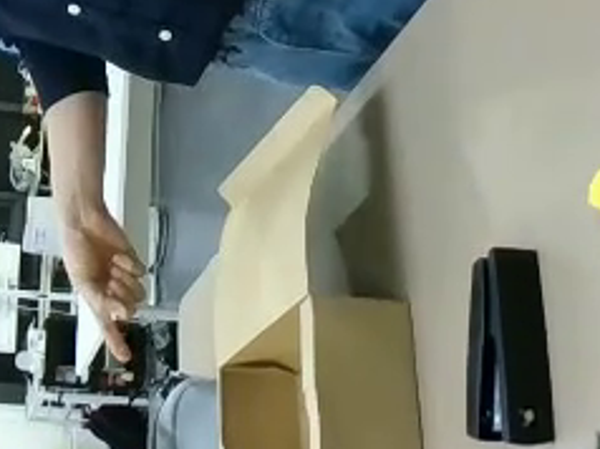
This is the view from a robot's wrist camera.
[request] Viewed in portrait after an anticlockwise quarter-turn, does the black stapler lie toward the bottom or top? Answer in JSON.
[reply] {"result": "top"}
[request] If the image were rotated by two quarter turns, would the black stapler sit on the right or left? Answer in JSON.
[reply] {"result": "left"}
